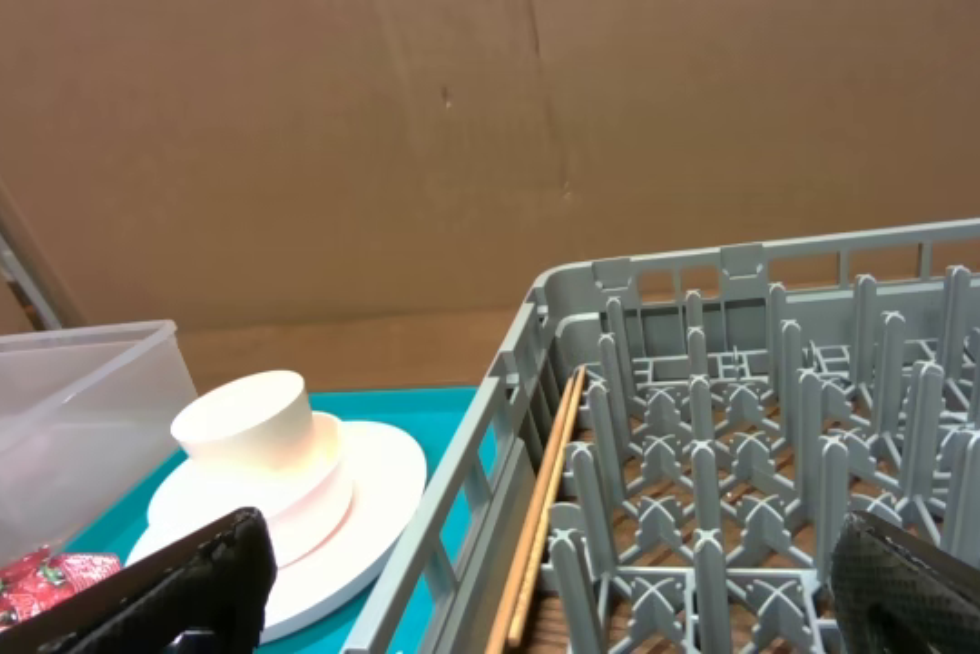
| the thin wooden stick seen at 548,462 approach depth from the gripper tips | 8.8 inches |
| fingertips → the grey dish rack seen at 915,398 | 10.1 inches |
| sideways alignment to the thin wooden stick seen at 548,462 | 0.1 inches left |
